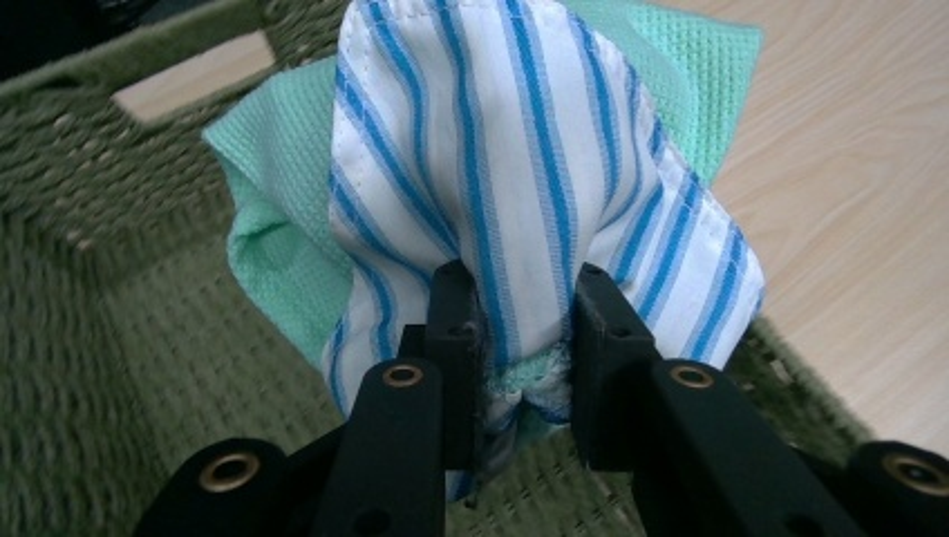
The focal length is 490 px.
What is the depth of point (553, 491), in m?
0.253
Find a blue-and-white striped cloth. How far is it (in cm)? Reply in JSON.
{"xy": [511, 171], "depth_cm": 8.6}
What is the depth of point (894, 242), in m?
0.305
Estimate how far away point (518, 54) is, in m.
0.086
